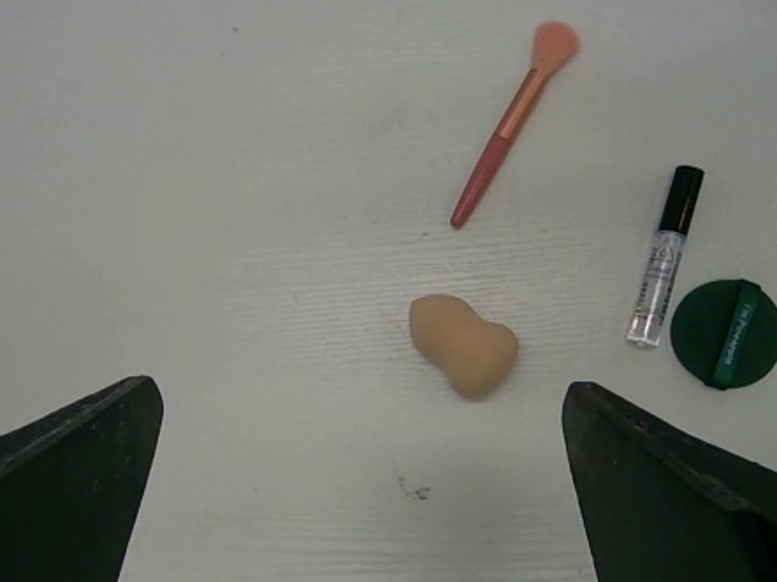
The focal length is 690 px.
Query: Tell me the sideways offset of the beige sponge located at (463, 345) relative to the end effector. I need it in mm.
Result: Right 40 mm.
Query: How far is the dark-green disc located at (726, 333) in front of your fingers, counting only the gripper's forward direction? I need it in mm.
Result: 116 mm.
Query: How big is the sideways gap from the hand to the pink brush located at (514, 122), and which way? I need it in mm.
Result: Right 69 mm.
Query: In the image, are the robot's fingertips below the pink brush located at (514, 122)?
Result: Yes.
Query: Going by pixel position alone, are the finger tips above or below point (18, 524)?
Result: Above.
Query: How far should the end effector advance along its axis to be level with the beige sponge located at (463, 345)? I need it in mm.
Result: 106 mm.
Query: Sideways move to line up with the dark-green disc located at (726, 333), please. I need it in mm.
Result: Right 165 mm.
